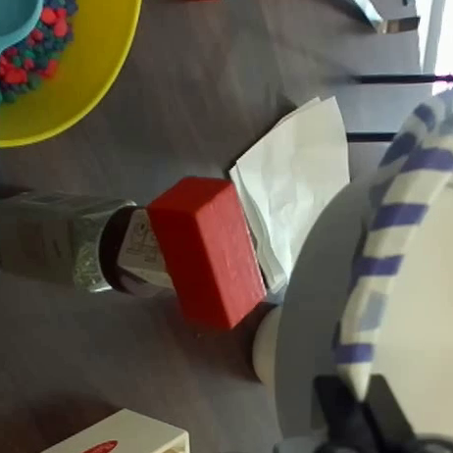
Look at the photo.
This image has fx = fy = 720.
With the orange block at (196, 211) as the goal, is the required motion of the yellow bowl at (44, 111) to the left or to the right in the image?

right

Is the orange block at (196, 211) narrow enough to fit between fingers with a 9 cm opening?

yes

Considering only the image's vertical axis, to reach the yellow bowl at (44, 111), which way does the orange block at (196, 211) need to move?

up

